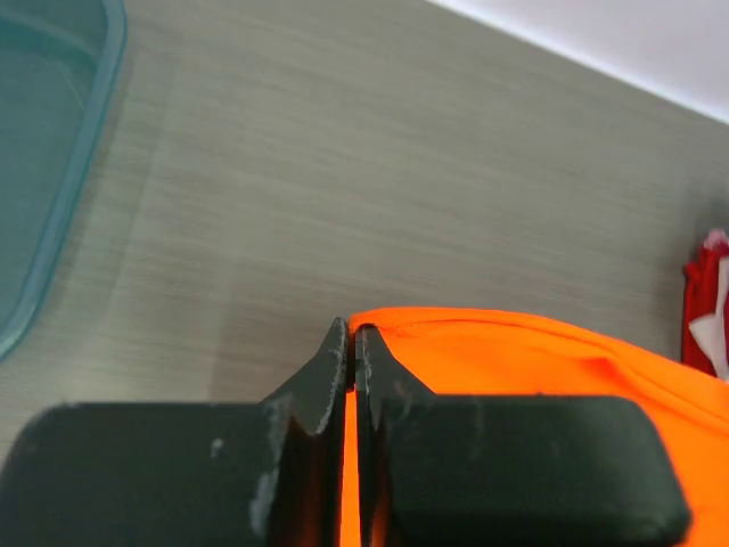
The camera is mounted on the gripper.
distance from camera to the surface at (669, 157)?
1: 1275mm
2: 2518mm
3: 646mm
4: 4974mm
3
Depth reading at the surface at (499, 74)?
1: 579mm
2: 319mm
1
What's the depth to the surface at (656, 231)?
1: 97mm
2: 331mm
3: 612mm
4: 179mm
3
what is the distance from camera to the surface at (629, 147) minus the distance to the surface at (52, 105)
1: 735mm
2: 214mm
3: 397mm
2
